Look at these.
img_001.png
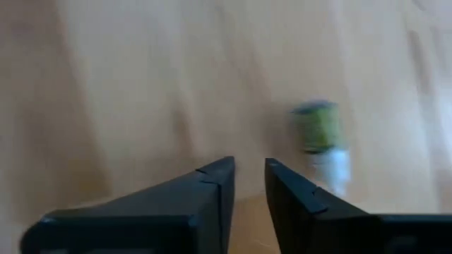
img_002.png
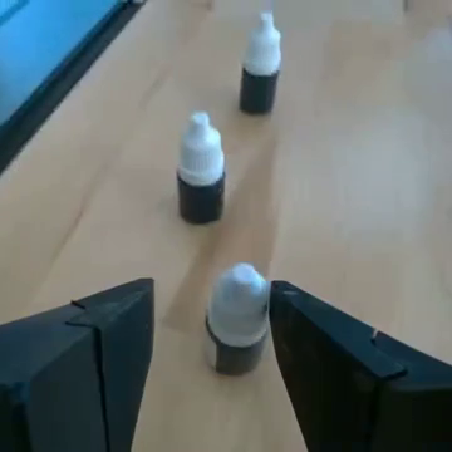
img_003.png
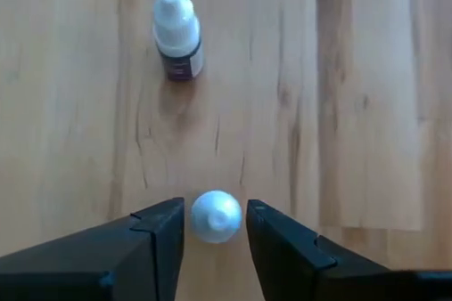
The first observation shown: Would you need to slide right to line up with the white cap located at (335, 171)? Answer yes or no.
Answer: Yes
